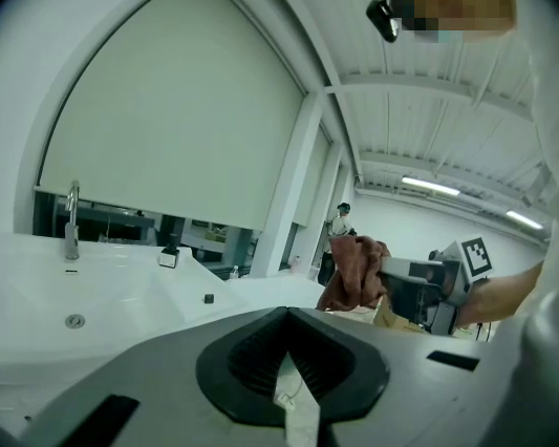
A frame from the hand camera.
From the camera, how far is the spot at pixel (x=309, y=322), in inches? 3.1 in.
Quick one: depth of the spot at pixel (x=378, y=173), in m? I'd say 3.044 m.
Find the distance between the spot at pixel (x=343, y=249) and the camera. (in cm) That's 25.1 cm.
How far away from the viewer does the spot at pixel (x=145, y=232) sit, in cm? That's 113.7 cm.
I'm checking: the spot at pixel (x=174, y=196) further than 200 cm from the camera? No
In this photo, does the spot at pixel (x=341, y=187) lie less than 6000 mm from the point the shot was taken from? Yes
